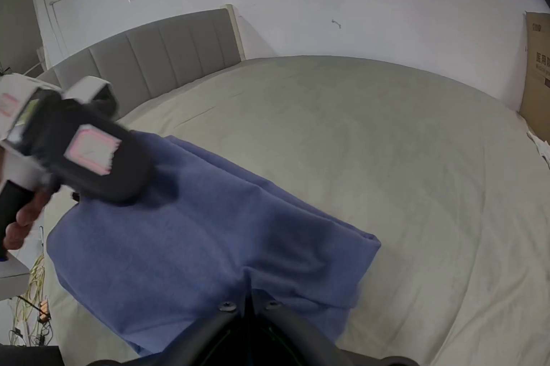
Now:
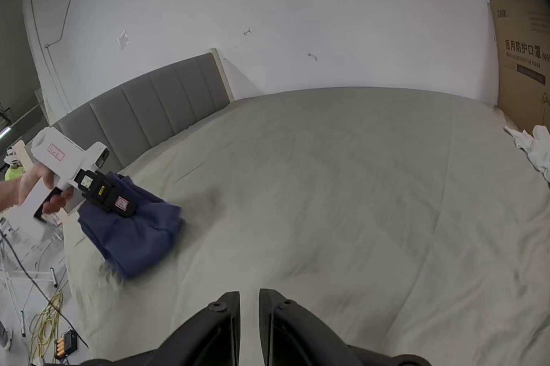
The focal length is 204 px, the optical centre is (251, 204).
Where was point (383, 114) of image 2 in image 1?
[412, 87]
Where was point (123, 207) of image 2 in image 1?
moved
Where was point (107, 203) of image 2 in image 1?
moved
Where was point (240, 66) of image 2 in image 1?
[256, 25]
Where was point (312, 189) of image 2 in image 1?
[346, 142]
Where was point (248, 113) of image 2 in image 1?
[262, 69]
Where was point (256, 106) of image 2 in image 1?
[270, 64]
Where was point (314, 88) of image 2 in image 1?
[333, 56]
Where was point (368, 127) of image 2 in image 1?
[399, 95]
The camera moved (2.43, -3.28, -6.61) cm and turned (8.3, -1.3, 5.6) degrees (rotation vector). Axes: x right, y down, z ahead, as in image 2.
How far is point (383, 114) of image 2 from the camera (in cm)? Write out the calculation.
Same point in image 1: (412, 87)
Lens distortion: too large to triangulate
Estimated depth ≈ 44.8 cm
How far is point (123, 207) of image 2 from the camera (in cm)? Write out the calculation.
Same point in image 1: it moved, so can't triangulate
Estimated depth ≈ 29.3 cm
